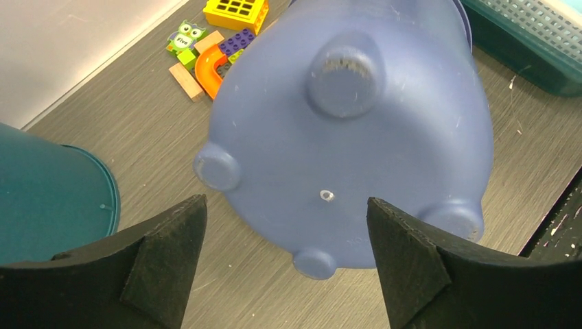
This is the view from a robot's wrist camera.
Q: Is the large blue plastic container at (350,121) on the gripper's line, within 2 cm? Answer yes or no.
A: No
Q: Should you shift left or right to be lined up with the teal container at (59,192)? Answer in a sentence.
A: Pretty sure it's left.
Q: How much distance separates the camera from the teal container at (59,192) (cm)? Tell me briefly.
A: 35 cm.
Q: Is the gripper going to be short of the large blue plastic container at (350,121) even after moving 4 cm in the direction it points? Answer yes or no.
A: Yes
